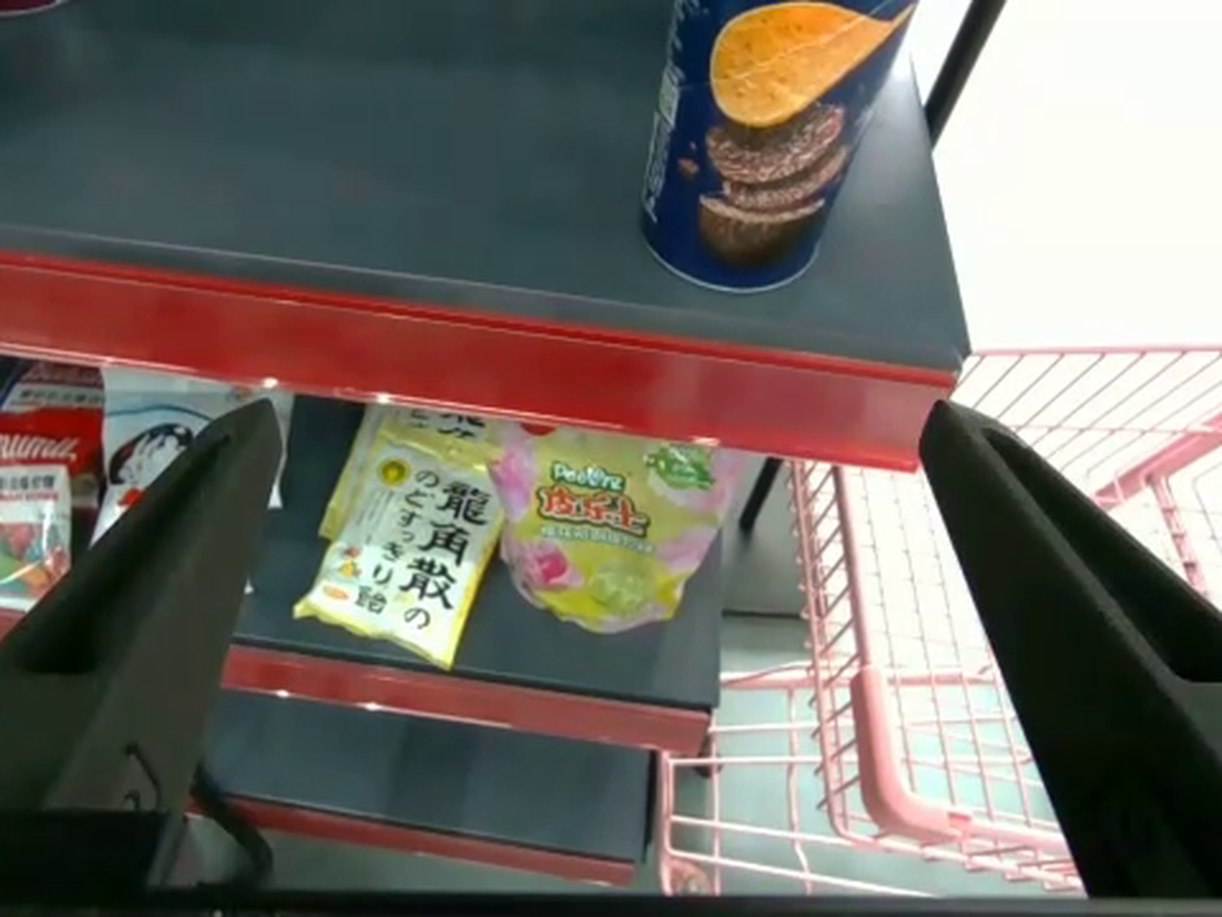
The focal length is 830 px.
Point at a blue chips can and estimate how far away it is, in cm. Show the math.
Position in the image: (765, 128)
Opposite edges: (655, 115), (853, 151)
Size in pixels = sqrt((853 - 655)**2 + (151 - 115)**2) = 201 px
Physical size ~ 6.2 cm
Depth = focal length * physical size / size in pixels = 830 * 6.2 / 201 = 25.6 cm
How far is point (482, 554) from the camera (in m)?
0.674
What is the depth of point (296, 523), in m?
0.702
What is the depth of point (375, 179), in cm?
32.4
